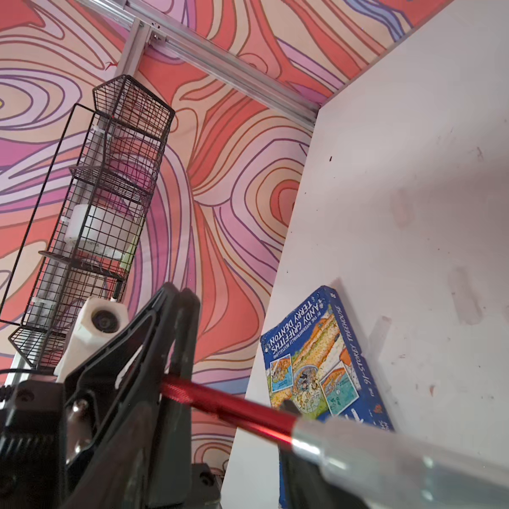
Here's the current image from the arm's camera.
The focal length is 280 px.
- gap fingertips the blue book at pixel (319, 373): 10.6 in.
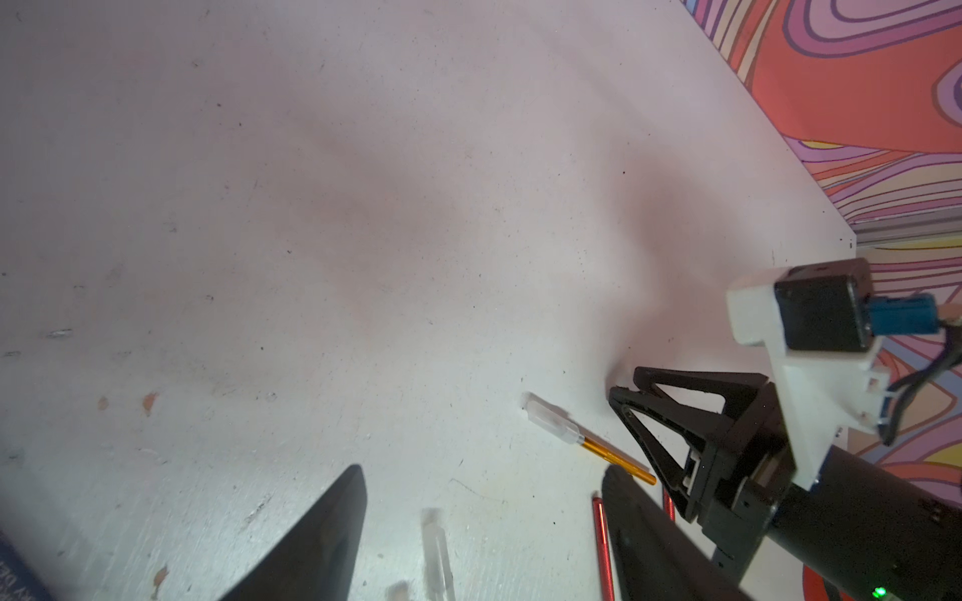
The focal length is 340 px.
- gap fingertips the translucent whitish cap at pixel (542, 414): 5.3 in.
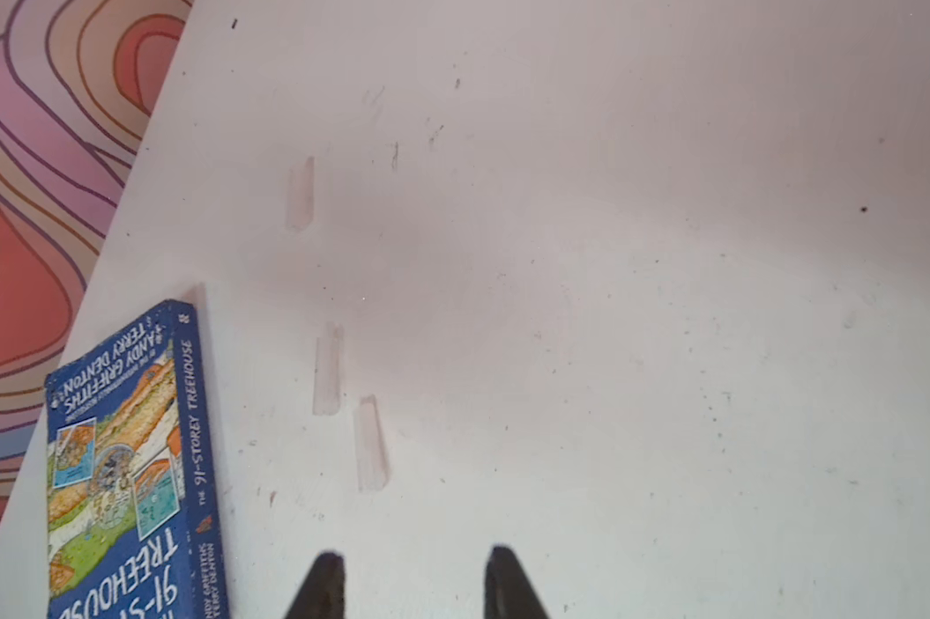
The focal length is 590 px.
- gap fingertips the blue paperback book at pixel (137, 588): 13.1 in.
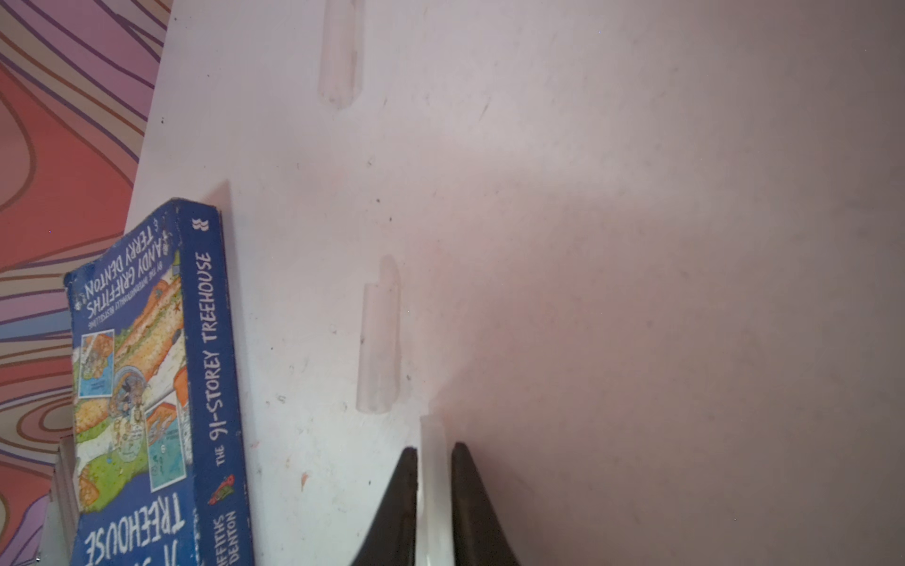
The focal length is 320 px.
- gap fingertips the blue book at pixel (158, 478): 6.4 in.
